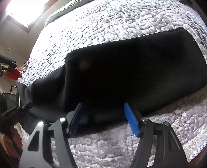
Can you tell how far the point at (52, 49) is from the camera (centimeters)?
26.3 centimetres
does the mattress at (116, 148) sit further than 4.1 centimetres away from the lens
yes
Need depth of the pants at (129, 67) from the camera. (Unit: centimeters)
10.8 centimetres
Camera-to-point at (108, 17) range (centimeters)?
17.1 centimetres
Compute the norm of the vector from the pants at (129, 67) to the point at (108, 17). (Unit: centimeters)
18.7 centimetres
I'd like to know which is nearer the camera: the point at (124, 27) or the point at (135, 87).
the point at (135, 87)
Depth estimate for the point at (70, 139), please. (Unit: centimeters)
12.9 centimetres
